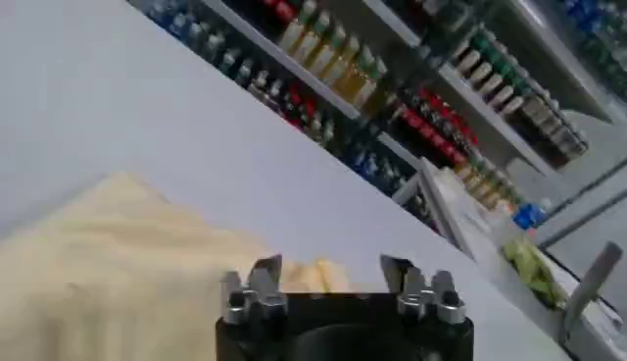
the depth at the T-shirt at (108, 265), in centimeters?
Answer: about 20.6 centimeters
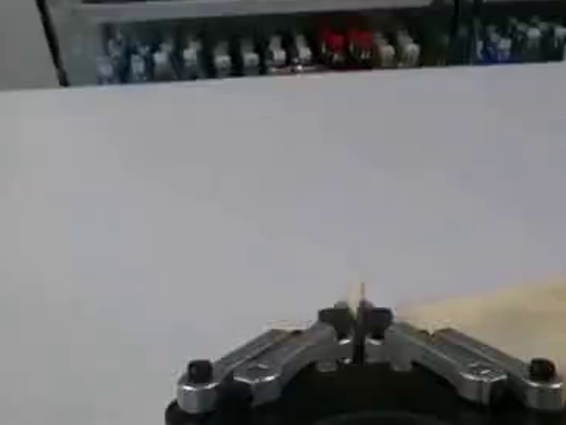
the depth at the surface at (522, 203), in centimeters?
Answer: about 36.8 centimeters
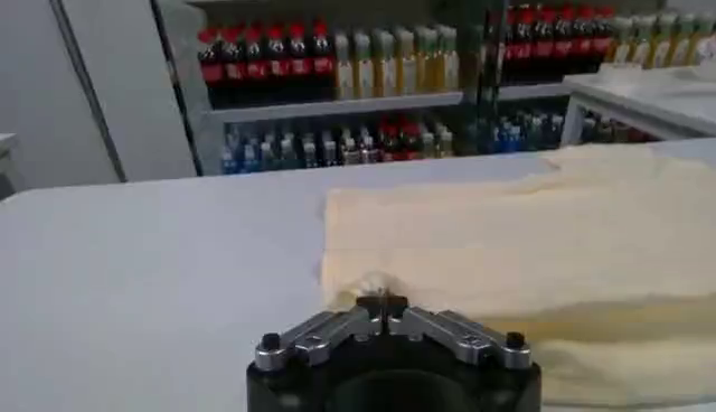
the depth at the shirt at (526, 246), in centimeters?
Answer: about 37.1 centimeters
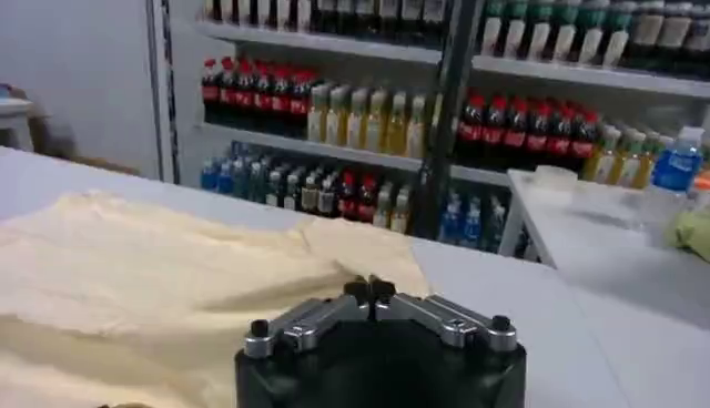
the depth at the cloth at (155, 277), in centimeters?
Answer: about 40.6 centimeters
